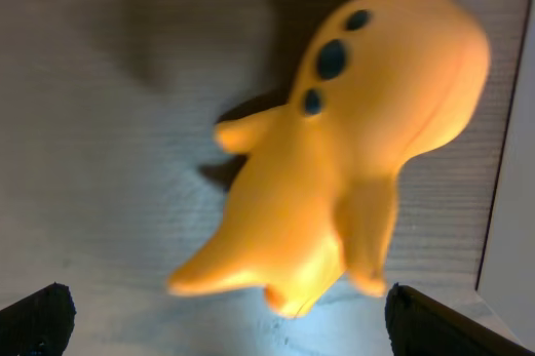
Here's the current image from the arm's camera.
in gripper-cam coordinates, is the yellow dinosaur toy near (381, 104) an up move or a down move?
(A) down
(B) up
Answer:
(B) up
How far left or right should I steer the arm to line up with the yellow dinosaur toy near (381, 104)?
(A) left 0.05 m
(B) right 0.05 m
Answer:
(B) right 0.05 m
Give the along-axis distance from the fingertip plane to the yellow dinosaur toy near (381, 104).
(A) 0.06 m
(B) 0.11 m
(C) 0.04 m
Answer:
(C) 0.04 m
